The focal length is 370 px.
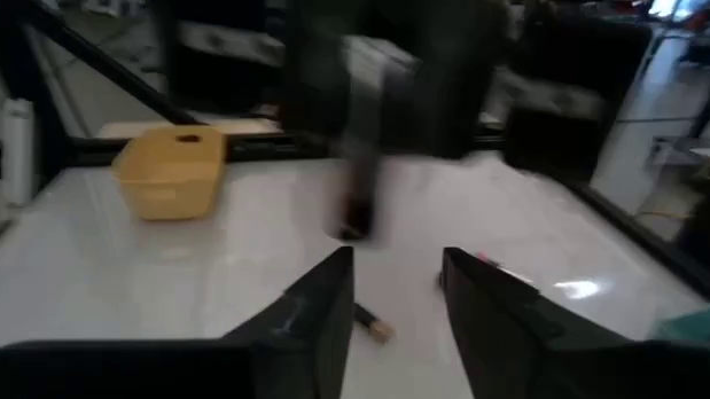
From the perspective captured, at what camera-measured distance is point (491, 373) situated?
7.4 cm

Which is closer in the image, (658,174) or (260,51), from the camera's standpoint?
(260,51)

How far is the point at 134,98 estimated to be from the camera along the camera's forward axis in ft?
1.676

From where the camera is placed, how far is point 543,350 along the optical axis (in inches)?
2.20

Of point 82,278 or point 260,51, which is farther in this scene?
point 82,278

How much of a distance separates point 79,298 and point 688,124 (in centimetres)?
446.9

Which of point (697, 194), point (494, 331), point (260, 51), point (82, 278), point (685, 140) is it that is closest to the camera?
point (494, 331)

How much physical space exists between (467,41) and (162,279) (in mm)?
363

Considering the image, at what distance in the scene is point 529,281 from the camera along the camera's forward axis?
0.390m

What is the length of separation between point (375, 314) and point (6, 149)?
0.486 meters

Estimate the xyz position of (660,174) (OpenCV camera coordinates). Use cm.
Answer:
(211.7, -17.1, 250.8)

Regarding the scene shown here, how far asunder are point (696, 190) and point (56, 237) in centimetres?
305.0

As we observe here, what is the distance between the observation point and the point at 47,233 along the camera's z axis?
41.8 centimetres

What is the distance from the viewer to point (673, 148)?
9.211ft

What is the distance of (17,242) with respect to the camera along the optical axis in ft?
1.323

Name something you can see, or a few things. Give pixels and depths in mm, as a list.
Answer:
- small battery (367, 321): 326 mm

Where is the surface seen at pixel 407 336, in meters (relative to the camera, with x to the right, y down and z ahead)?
(0.047, 0.121, 0.327)

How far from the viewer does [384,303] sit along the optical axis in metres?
0.358
